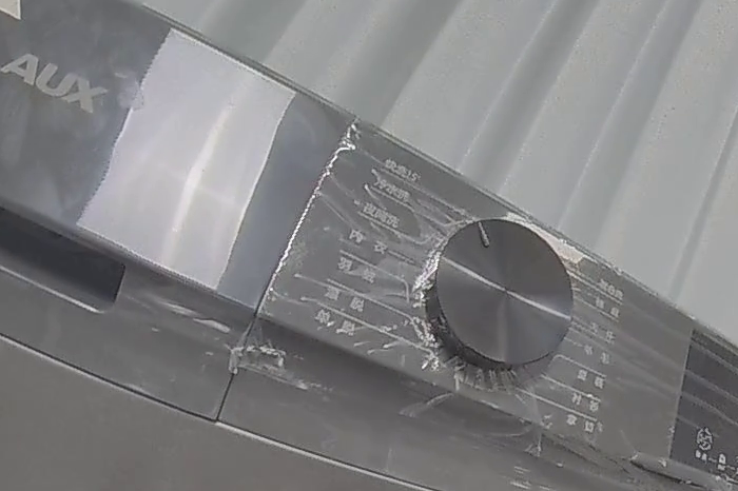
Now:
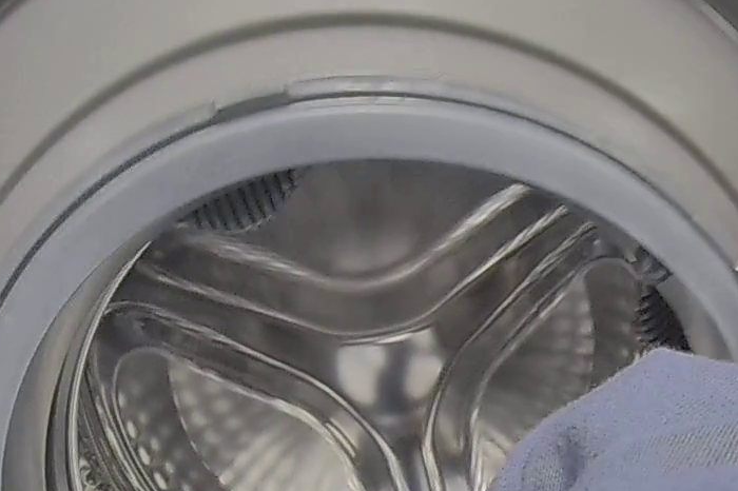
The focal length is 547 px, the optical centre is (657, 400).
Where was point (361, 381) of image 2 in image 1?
out of view
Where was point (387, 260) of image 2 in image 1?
out of view
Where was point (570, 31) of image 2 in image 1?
out of view
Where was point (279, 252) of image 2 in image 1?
out of view
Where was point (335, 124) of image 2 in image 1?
out of view
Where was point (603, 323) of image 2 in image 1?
out of view
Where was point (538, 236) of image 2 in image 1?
out of view
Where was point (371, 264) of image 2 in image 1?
out of view
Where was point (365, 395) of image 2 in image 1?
out of view
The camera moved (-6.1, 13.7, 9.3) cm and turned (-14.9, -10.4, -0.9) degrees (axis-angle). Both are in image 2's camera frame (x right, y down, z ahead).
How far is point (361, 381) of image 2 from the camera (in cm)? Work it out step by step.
Same point in image 1: out of view, so can't triangulate
Estimated depth ≈ 39.8 cm
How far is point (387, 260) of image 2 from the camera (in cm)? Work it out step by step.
Same point in image 1: out of view, so can't triangulate
Estimated depth ≈ 38.6 cm
